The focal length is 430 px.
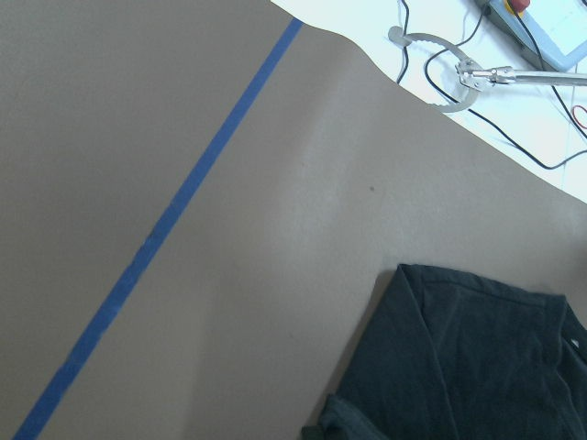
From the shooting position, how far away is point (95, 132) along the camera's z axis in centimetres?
28.2

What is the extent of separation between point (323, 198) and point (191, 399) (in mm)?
165

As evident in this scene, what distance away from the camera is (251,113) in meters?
0.33

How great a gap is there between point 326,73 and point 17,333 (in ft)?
0.96

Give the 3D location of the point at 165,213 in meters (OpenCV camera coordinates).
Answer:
(-0.084, -0.006, 0.279)

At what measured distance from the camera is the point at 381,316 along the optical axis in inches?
11.77

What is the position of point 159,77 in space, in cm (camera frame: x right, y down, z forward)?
(-9.9, -10.6, 31.2)

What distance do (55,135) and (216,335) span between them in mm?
164

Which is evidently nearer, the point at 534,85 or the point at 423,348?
the point at 423,348

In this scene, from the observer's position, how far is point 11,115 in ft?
0.88

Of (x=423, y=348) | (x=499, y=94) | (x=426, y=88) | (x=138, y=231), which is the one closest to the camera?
(x=138, y=231)

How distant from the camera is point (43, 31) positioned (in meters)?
0.29

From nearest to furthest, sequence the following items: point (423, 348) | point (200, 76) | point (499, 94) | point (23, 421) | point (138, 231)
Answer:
point (23, 421)
point (138, 231)
point (423, 348)
point (200, 76)
point (499, 94)

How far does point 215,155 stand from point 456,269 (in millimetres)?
206

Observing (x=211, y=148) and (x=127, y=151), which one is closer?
(x=127, y=151)

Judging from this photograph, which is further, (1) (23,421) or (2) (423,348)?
(2) (423,348)

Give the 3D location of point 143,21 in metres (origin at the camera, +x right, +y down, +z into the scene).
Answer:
(-0.115, -0.153, 0.325)

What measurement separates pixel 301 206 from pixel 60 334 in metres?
0.17

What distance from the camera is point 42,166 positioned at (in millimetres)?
263

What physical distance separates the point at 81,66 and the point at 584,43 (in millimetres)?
748

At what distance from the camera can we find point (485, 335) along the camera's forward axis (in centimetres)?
32.5

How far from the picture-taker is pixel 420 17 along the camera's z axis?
0.61 m

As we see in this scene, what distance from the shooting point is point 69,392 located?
227mm
